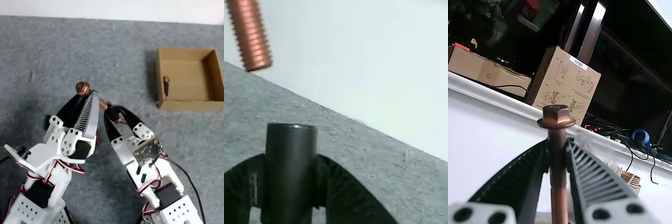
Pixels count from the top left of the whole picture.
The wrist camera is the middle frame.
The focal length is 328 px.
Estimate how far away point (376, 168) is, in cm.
39.3
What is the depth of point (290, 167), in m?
0.103
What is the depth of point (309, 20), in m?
0.504
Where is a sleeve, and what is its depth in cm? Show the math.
Pixel: (291, 152)
Edges: (263, 173), (315, 179)
Span in pixels = √((315 - 263)² + (179 - 173)²) = 52 px
Real span ≈ 1.7 cm
Depth = focal length × real span / span in pixels = 328 × 1.7 / 52 = 10.7 cm
